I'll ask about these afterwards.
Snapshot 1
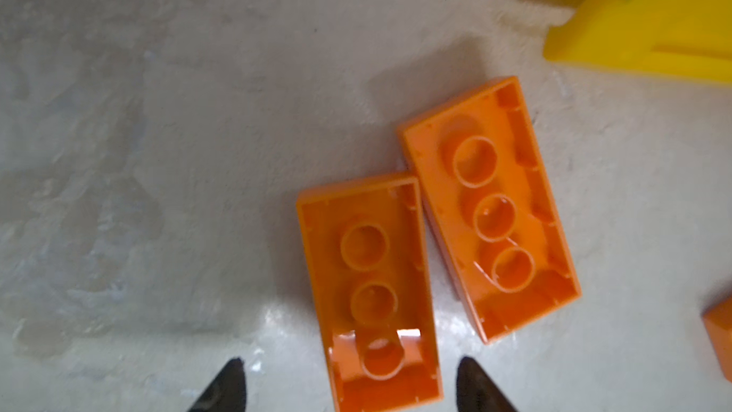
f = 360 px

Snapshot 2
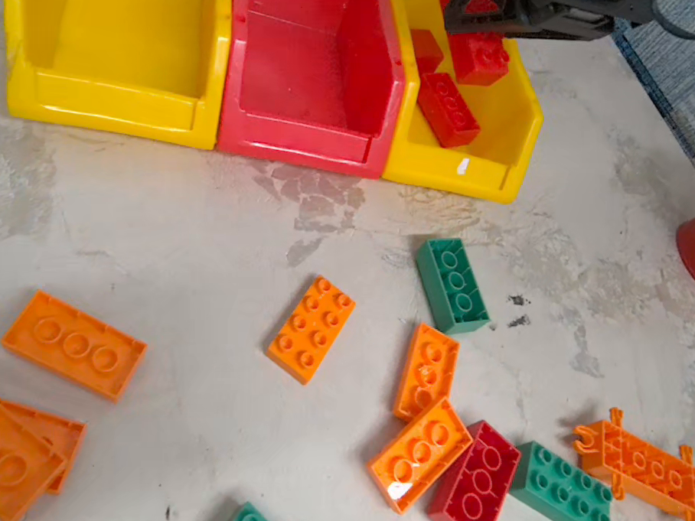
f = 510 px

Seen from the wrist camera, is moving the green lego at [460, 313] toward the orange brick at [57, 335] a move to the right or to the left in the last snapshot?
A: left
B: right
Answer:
A
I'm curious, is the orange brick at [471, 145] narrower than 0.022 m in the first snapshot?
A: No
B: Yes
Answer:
A
